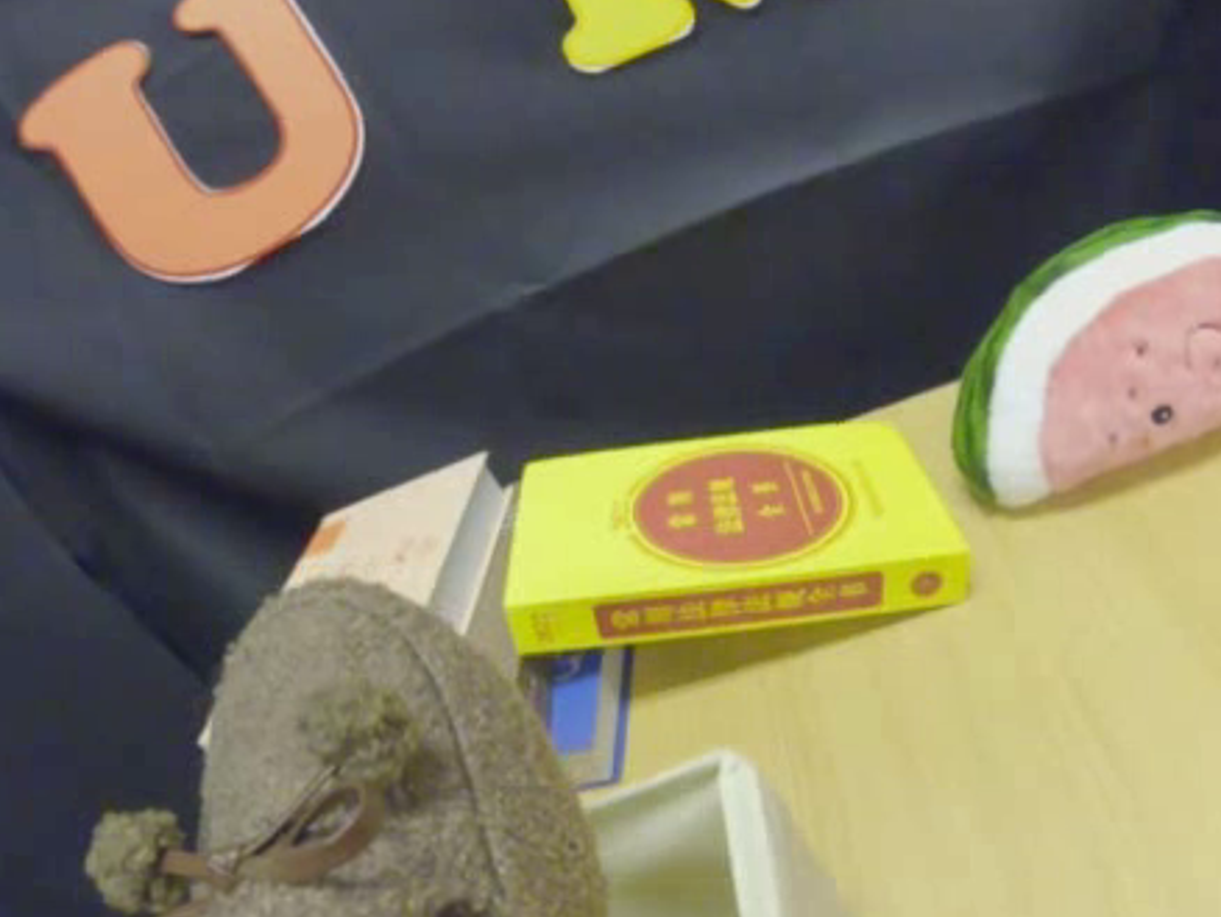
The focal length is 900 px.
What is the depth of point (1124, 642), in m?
0.419
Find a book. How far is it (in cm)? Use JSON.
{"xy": [737, 533], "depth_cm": 52.5}
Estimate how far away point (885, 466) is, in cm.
56.0
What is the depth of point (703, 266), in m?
0.748
